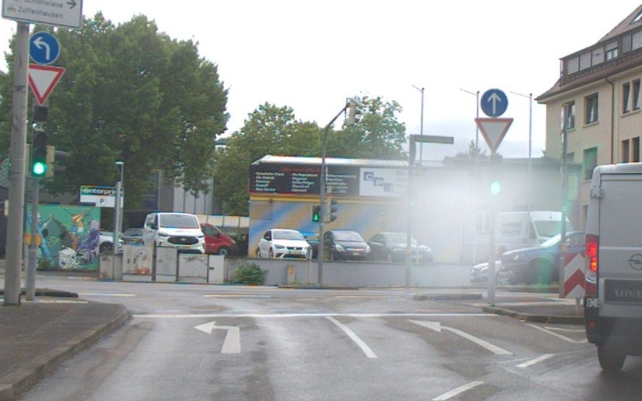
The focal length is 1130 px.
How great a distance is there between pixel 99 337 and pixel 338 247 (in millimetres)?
33549

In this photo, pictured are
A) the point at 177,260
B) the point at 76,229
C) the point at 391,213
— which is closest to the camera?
the point at 177,260

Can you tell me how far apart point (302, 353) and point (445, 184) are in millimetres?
51572

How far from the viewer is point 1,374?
982cm

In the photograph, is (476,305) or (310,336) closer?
(310,336)

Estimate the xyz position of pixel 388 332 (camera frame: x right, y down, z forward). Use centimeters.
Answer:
(97, 180, 1612)

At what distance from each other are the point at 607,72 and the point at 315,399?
58.9m

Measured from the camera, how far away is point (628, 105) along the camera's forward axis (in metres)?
65.1

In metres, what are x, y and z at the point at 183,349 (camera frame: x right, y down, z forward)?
(-1.60, 1.66, 13.25)

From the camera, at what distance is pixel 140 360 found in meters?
12.2

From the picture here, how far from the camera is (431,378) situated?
11.1 metres

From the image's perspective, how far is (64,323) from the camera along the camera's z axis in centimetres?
1494

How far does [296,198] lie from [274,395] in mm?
54738

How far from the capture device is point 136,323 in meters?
16.8

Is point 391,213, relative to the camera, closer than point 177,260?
No

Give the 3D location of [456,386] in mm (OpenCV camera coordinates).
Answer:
(1252, 1648, 10400)

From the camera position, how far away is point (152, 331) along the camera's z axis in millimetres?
15601

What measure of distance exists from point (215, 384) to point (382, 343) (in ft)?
14.0

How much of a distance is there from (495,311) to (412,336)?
5.03m

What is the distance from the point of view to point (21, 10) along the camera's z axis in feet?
60.9

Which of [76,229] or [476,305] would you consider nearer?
[476,305]

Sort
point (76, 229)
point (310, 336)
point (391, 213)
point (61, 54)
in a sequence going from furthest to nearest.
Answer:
point (391, 213) → point (76, 229) → point (61, 54) → point (310, 336)

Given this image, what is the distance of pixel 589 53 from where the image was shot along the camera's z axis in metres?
69.0
